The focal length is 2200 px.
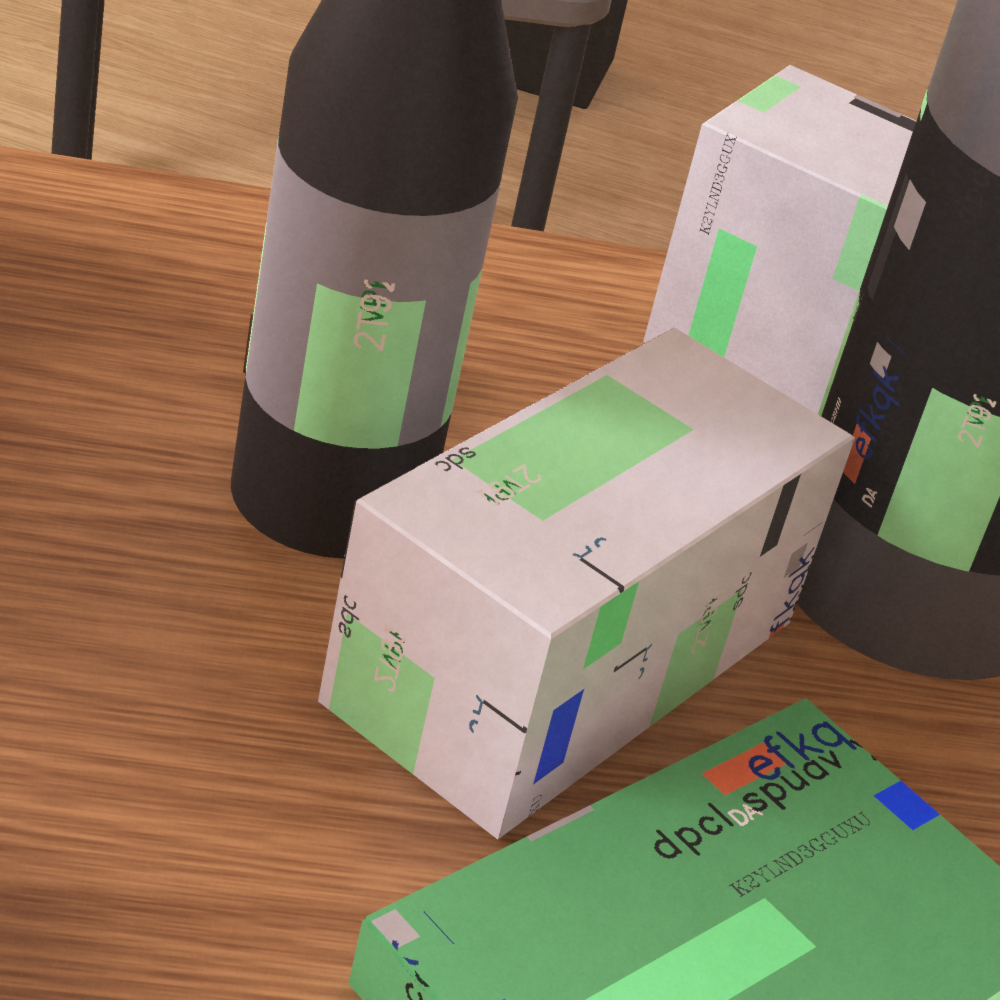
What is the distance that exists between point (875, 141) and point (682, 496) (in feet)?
0.651

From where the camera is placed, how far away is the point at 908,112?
271.0 centimetres

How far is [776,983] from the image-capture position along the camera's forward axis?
50.5cm

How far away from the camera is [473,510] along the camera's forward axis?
1.790 ft

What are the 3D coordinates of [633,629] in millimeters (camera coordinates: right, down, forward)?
(33, 32, 551)

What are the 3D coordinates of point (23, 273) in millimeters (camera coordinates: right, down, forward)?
(-155, -73, 715)

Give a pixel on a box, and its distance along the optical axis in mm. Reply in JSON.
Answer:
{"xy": [576, 573], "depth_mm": 534}

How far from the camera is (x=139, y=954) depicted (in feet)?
1.663

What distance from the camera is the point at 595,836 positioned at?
1.742 ft

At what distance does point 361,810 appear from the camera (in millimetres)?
555

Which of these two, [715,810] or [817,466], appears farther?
[817,466]

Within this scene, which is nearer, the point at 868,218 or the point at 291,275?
the point at 291,275

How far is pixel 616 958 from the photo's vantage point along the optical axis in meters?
0.502

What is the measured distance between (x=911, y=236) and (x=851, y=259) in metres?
0.109

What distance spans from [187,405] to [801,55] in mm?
2225

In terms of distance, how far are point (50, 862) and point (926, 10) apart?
8.675 feet

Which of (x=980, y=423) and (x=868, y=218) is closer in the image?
(x=980, y=423)

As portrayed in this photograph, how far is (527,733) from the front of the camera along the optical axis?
0.533m
